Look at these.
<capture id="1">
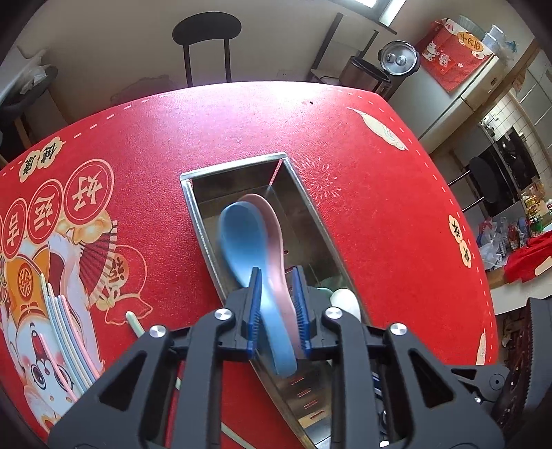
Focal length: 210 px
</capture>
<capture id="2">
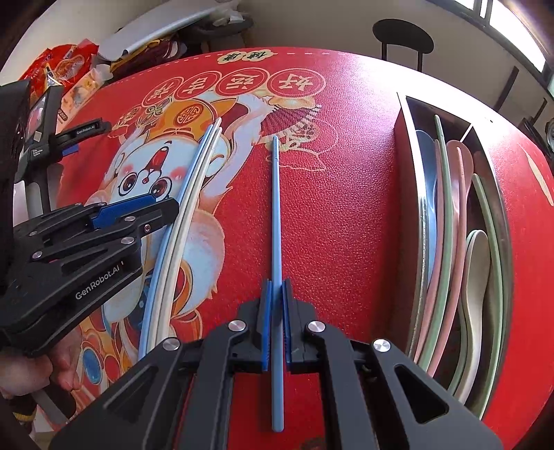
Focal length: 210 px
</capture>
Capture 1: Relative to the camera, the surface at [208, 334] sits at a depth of 67 mm.
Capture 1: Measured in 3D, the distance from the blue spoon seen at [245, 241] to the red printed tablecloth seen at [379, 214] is 185 mm.
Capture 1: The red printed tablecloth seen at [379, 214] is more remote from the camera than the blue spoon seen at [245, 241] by 91 mm.
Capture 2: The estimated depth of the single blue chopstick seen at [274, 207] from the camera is 153 mm.
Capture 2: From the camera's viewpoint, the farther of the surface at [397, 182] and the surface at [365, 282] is the surface at [397, 182].
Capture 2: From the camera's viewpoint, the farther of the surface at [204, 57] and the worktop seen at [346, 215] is the surface at [204, 57].
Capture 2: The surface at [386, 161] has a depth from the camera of 161 mm.
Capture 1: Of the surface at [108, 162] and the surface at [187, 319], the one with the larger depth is the surface at [108, 162].
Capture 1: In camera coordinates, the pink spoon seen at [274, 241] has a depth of 167 mm.
